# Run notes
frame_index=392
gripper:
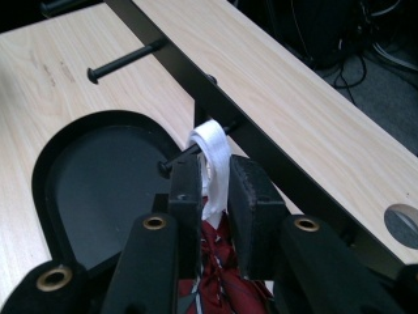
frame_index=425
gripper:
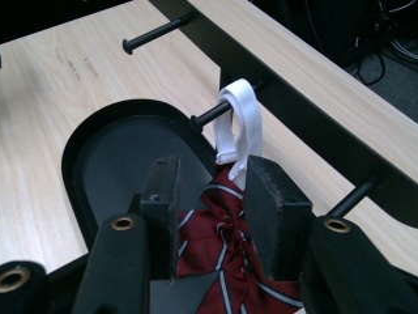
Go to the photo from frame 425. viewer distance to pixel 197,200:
29.8cm.
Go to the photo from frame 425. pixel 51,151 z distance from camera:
33.3cm.
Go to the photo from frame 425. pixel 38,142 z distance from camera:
34.1cm.
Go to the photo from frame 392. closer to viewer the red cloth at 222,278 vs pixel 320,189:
Pixel 320,189.
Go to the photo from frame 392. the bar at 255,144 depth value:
12.1cm.
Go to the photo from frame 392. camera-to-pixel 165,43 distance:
14.5cm.
